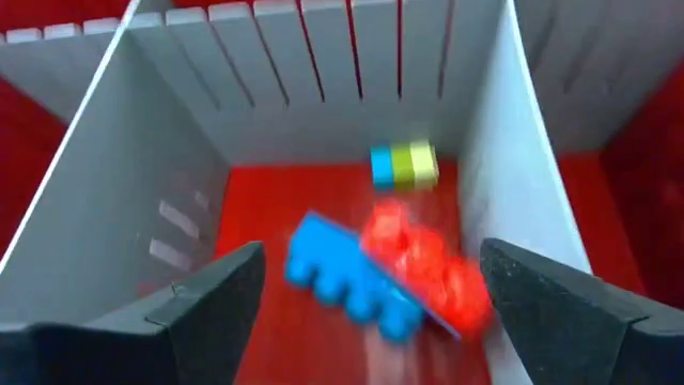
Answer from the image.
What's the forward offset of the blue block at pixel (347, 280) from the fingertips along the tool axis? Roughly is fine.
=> Estimated 0.13 m.
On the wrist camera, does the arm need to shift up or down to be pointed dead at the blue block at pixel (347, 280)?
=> I'd say down.
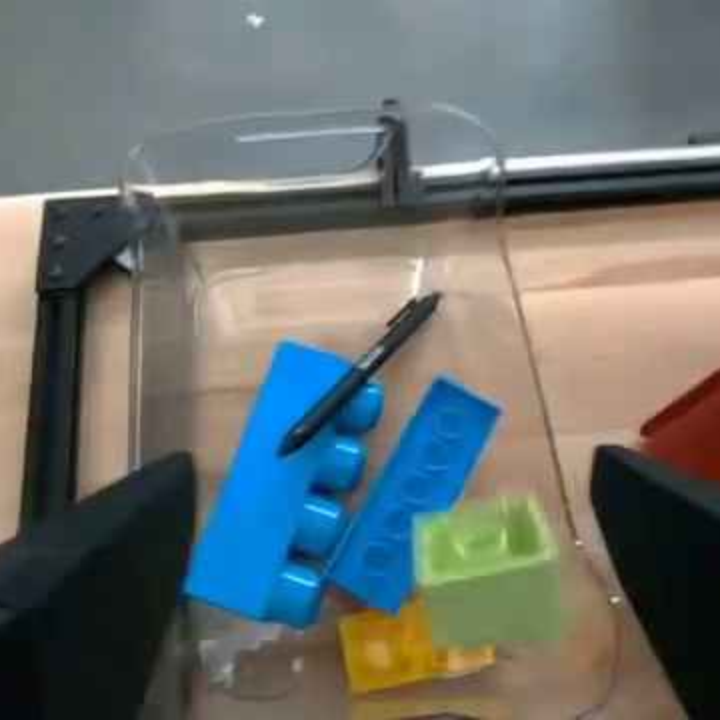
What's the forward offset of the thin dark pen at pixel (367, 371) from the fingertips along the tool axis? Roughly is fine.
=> Estimated 0.21 m.
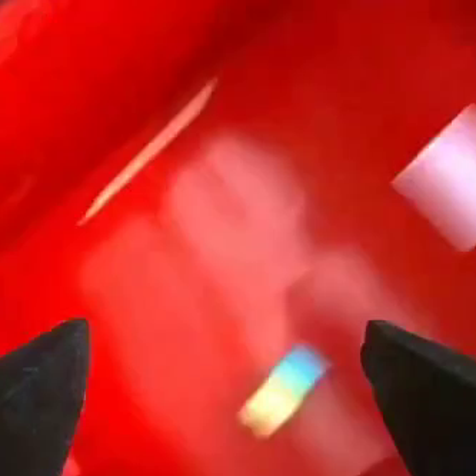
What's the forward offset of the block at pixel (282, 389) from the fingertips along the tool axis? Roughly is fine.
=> Estimated 0.24 m.
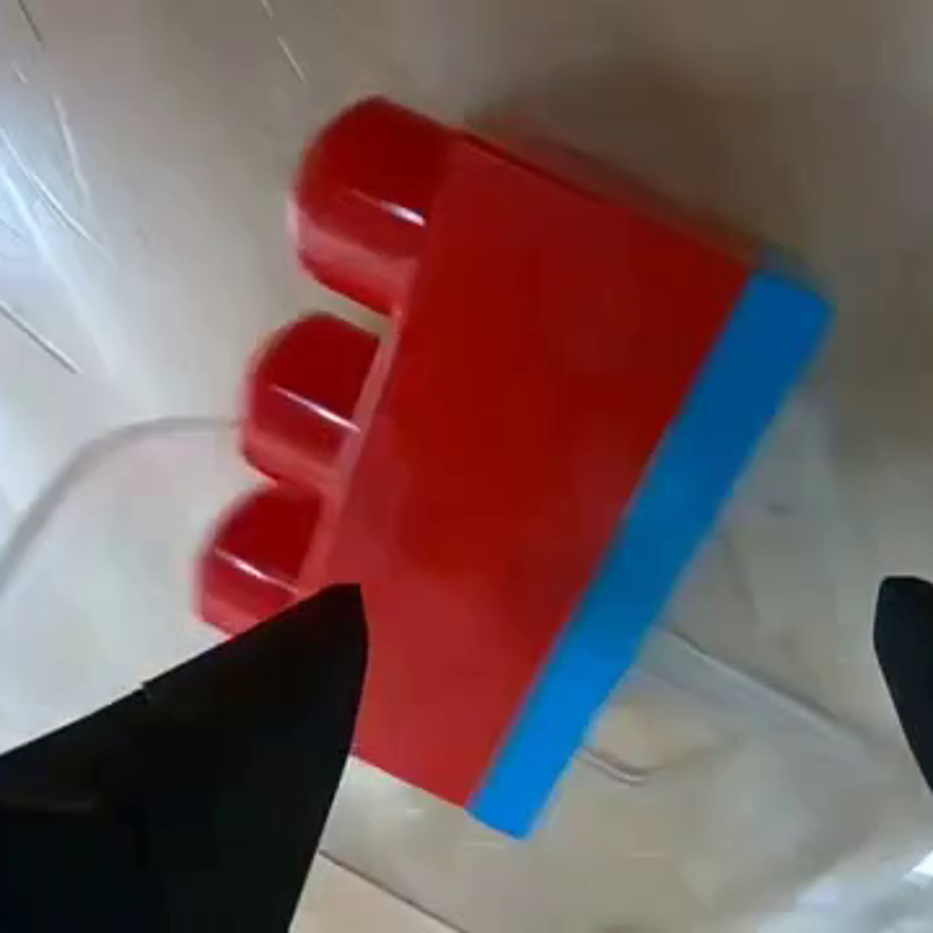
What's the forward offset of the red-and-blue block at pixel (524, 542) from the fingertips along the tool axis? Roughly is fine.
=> Estimated 0.01 m.
